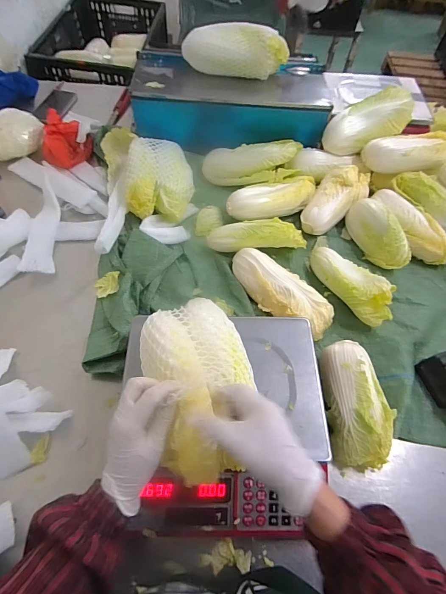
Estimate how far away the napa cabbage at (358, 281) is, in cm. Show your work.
Edges: (313, 248), (392, 316)
Real size ≈ 21.0 cm
Size in pixels = √((392 - 313)² + (316 - 248)²) = 104 px
Focal length ≈ 330 px
Depth = focal length × real size / size in pixels = 330 × 21.0 / 104 = 66.6 cm
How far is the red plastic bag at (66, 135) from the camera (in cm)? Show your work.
Edges: (55, 110), (55, 167)
Real size ≈ 14.5 cm
Size in pixels = 167 - 110 = 57 px
Depth = focal length × real size / size in pixels = 330 × 14.5 / 57 = 83.9 cm
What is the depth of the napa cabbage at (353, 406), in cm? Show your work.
Edges: (350, 340), (369, 470)
Real size ≈ 22.1 cm
Size in pixels = √((369 - 350)² + (470 - 340)²) = 131 px
Depth = focal length × real size / size in pixels = 330 × 22.1 / 131 = 55.7 cm
